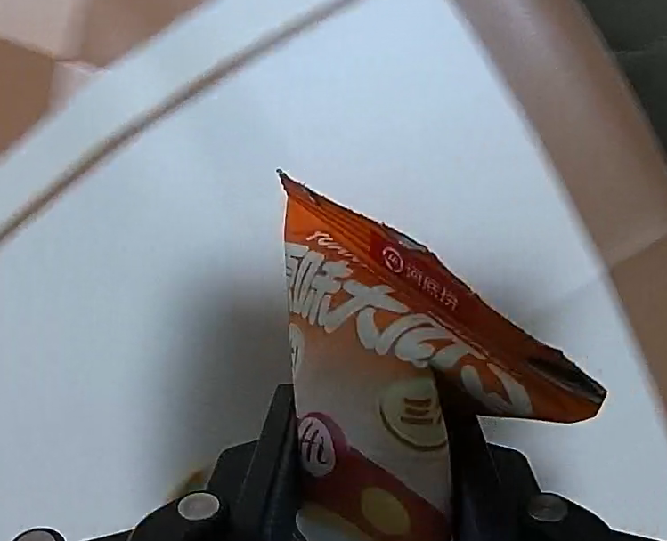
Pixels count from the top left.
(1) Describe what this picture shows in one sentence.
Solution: A black gripper is holding an orange and white packet with red parts above a white surface.
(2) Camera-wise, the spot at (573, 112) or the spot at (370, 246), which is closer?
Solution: Going with the spot at (370, 246).
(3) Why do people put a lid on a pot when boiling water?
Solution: A lid keeps the heat in, so the water boils faster.
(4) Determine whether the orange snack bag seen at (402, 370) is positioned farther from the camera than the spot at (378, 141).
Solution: no
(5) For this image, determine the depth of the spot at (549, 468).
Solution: The spot at (549, 468) sits about 145 mm away.
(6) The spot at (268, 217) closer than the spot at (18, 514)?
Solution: yes
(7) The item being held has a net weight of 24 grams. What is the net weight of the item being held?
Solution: Its net weight is 24 grams.
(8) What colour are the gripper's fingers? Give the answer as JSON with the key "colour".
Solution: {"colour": "black"}
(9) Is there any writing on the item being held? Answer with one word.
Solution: Yes
